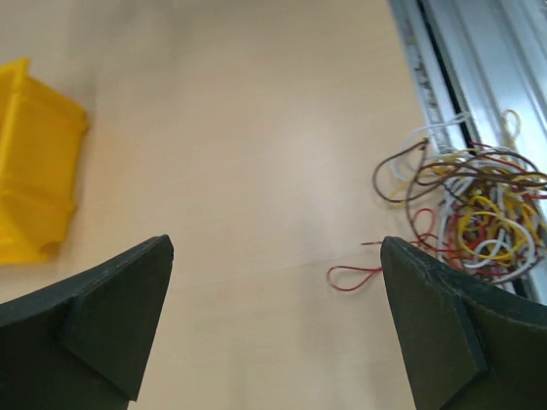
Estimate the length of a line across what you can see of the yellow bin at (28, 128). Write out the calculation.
Physical size ≈ 16.7 cm
Opposite edges: (29, 76), (29, 262)
Apparent size = 262 - 76 = 186 px
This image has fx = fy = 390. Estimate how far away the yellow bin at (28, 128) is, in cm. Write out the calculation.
Depth = focal length * physical size / apparent size = 390 * 16.7 / 186 = 35.0 cm
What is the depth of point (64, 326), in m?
0.081
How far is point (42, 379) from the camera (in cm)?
7.4
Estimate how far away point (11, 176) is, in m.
0.312
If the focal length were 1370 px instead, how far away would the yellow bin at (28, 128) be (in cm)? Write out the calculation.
Depth = focal length * physical size / apparent size = 1370 * 16.7 / 186 = 123.0 cm
